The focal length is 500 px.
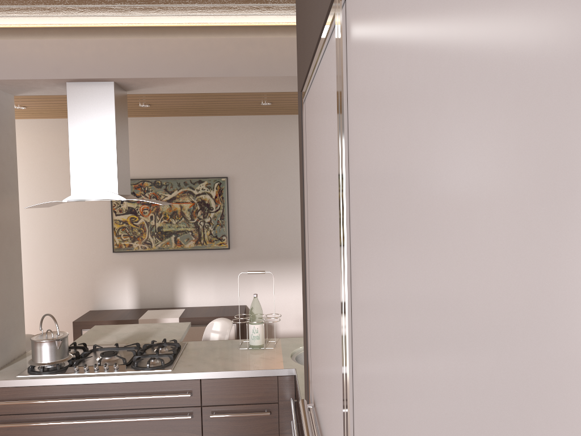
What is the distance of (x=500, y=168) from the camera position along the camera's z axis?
21 centimetres

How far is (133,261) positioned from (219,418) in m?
3.28

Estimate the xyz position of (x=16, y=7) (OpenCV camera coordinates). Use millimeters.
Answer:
(-1261, -969, 2313)

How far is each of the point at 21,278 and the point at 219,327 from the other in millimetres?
1517

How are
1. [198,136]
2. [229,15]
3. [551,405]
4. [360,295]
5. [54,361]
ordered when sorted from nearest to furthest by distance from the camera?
1. [551,405]
2. [360,295]
3. [229,15]
4. [54,361]
5. [198,136]

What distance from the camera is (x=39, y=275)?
217 inches

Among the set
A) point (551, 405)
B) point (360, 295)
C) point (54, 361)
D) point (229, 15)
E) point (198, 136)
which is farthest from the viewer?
point (198, 136)

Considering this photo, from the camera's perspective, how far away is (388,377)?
1.37 ft

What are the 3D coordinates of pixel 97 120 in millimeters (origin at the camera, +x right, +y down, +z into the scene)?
(-1021, -519, 2667)

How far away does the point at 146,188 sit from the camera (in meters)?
5.50

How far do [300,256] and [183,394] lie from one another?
3.17 meters

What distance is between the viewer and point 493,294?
0.72 ft

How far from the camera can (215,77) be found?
103 inches

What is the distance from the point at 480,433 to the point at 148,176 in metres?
5.55

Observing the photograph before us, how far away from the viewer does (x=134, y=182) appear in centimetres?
550

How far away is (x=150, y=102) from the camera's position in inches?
184

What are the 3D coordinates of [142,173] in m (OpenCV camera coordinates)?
(-1.62, -0.49, 5.51)

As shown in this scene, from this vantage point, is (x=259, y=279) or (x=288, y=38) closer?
(x=288, y=38)

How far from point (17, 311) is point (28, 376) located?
19.5 inches

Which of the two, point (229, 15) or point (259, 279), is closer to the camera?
point (229, 15)

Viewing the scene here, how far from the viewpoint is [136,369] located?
264 centimetres

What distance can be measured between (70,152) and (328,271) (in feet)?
7.43

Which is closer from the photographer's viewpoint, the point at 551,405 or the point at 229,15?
the point at 551,405
